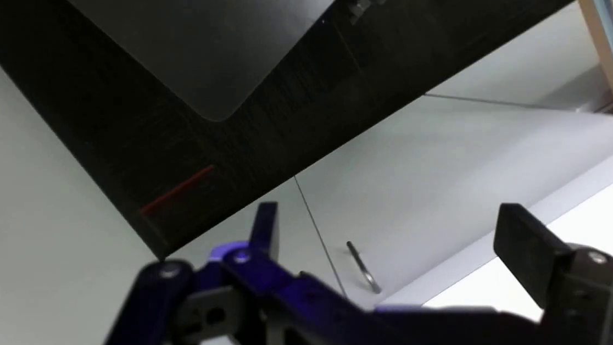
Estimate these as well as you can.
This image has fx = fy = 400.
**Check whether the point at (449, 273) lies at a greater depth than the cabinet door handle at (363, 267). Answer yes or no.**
no

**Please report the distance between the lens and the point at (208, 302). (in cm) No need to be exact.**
about 11 cm

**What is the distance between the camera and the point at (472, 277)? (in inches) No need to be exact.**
about 16 in

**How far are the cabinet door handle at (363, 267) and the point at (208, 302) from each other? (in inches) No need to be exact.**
about 16 in

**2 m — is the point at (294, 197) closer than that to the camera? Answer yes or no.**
yes

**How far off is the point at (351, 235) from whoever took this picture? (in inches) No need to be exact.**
about 26 in

